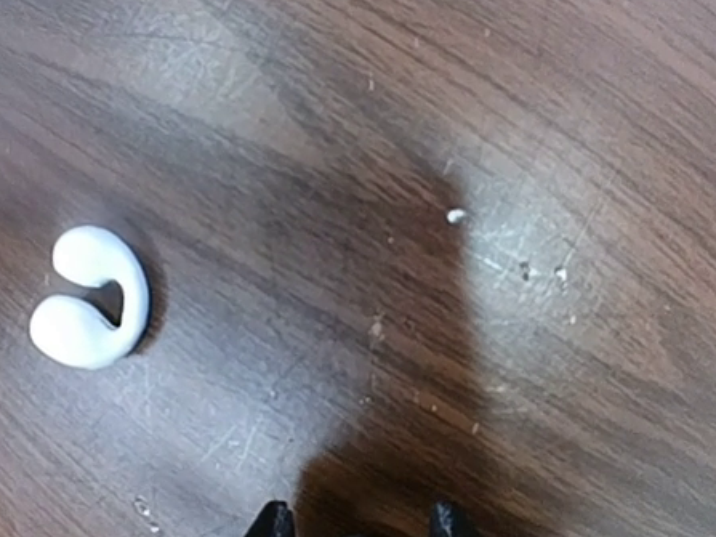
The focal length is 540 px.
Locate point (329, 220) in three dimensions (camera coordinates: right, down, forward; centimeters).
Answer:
(-0.5, -0.9, 9.9)

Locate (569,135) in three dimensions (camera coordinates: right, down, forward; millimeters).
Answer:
(39, -24, 92)

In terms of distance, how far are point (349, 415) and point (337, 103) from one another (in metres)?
0.058

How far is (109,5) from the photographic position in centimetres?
10.6

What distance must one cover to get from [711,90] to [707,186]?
20 mm

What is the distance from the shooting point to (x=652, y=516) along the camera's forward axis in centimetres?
9.1

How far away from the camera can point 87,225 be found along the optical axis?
10.6 centimetres

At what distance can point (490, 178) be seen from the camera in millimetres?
95

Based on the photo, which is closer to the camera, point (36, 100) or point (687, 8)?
point (687, 8)

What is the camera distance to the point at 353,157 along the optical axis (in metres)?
0.098

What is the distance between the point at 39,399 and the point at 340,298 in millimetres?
76

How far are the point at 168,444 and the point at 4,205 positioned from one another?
0.068m

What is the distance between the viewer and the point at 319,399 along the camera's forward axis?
0.100 meters

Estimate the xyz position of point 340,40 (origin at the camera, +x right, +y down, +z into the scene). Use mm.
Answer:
(-3, -44, 98)

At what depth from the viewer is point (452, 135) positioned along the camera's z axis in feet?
0.313

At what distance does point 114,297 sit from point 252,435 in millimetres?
39

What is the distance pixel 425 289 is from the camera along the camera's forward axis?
0.097 metres

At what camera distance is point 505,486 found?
0.095m

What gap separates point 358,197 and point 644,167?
5.4 centimetres

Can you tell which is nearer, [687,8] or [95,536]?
[687,8]
